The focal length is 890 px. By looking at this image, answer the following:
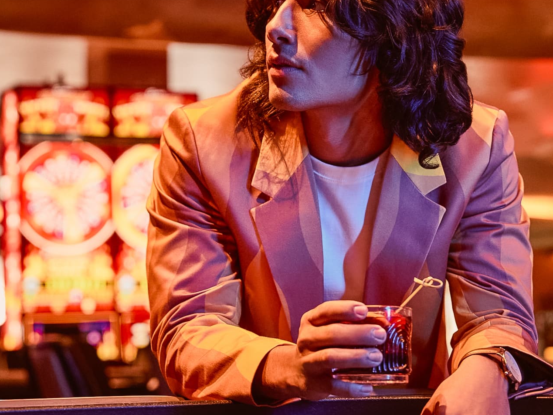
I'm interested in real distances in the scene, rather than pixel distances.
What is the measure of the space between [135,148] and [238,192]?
4.94 metres

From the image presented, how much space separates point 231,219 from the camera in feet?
4.19

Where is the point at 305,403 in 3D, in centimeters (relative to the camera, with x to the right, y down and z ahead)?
(3, 22, 100)

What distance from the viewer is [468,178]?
1292 mm

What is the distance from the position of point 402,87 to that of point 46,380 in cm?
270

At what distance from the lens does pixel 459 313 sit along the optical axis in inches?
50.2

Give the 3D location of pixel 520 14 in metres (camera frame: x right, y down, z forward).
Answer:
(1.76, -1.40, 6.32)

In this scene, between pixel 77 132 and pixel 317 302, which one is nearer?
pixel 317 302

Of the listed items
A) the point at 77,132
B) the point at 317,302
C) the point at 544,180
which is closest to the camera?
the point at 317,302

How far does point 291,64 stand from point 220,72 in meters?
7.91

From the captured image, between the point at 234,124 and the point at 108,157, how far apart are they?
4846 millimetres

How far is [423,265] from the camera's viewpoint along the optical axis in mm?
1300

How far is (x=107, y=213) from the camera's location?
19.9ft

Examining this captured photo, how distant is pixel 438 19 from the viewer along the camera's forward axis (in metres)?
1.30

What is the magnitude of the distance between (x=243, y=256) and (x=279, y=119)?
217mm

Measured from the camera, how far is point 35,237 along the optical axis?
593 centimetres

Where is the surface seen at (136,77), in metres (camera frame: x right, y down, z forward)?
(-1.15, -1.07, 7.35)

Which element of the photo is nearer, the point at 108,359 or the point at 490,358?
the point at 490,358

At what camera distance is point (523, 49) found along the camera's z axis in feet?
22.9

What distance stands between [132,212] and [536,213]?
10.8 metres

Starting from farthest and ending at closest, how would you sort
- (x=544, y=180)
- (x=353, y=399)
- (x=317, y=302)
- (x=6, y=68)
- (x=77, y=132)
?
(x=544, y=180), (x=6, y=68), (x=77, y=132), (x=317, y=302), (x=353, y=399)

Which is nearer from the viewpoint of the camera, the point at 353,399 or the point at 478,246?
the point at 353,399

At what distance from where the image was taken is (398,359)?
98 centimetres
